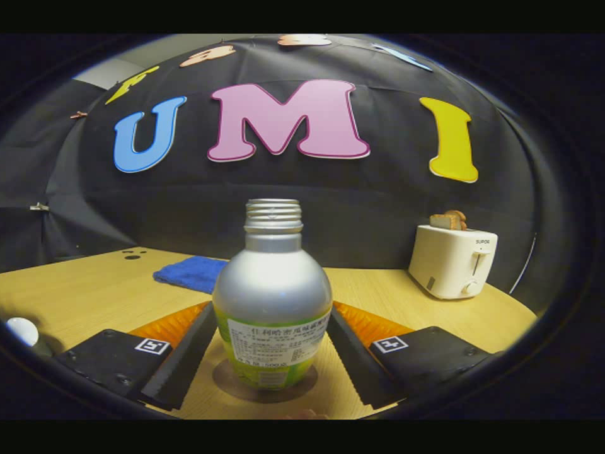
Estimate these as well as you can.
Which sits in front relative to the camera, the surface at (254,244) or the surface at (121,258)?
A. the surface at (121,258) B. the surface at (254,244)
B
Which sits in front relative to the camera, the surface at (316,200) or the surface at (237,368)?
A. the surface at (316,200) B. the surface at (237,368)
B
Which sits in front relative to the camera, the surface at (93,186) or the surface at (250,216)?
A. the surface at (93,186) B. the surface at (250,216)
B
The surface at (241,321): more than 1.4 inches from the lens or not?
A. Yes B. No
A
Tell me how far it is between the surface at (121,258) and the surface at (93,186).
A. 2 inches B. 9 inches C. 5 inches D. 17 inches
D
